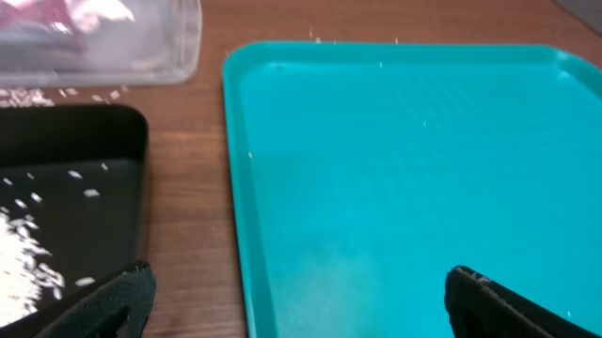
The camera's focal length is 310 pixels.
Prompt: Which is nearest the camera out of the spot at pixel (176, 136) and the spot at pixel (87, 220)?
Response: It looks like the spot at pixel (87, 220) is nearer.

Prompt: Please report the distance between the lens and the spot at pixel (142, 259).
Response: The spot at pixel (142, 259) sits about 16.9 cm away.

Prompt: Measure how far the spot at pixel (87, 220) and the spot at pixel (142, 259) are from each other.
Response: Just about 4.2 cm.

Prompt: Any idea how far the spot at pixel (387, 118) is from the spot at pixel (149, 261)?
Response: Best guess: 21.0 cm.

